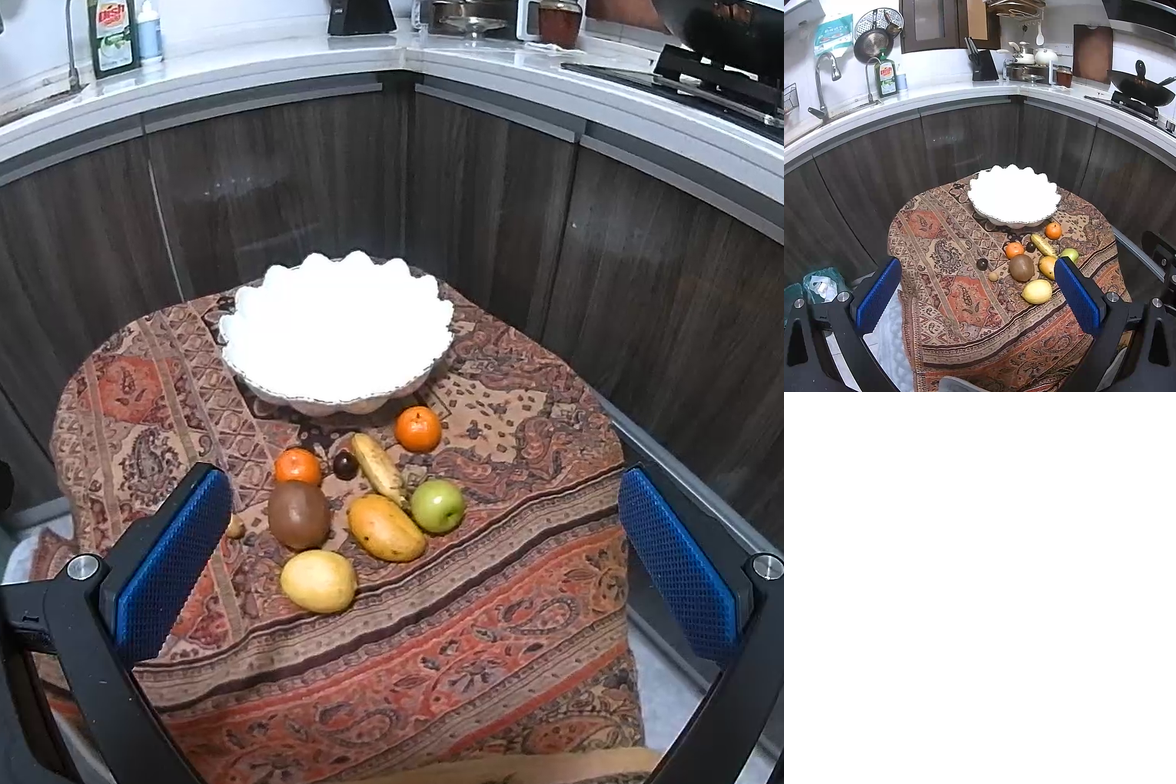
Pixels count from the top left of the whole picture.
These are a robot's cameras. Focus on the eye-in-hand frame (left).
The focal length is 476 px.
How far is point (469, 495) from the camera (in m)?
0.45
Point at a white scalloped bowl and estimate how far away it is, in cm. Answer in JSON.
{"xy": [245, 328], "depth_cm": 57.6}
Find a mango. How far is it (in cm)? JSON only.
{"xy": [385, 527], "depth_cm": 38.6}
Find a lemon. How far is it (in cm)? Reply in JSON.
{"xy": [318, 580], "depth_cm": 32.8}
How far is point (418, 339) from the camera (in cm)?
60.3
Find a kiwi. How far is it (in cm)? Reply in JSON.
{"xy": [299, 515], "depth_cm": 37.8}
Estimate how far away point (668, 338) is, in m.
0.49
